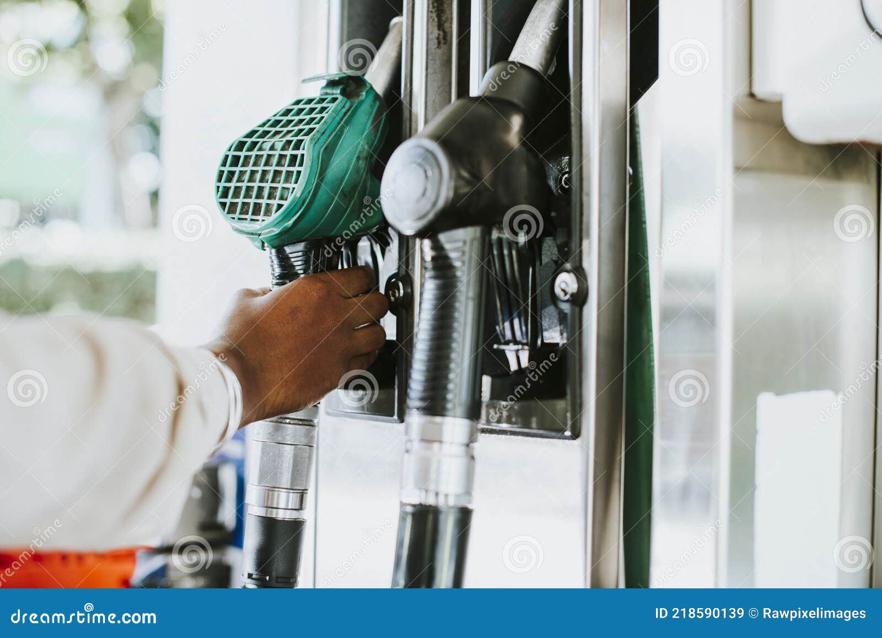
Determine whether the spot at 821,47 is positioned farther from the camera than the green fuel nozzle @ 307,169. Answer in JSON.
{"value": false}
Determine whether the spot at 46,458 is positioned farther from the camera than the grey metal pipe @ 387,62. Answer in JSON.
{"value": false}
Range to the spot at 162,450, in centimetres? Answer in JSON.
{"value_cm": 75.5}
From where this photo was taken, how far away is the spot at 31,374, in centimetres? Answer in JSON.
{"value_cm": 72.5}
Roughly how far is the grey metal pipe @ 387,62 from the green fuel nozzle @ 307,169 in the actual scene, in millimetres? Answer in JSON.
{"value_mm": 158}
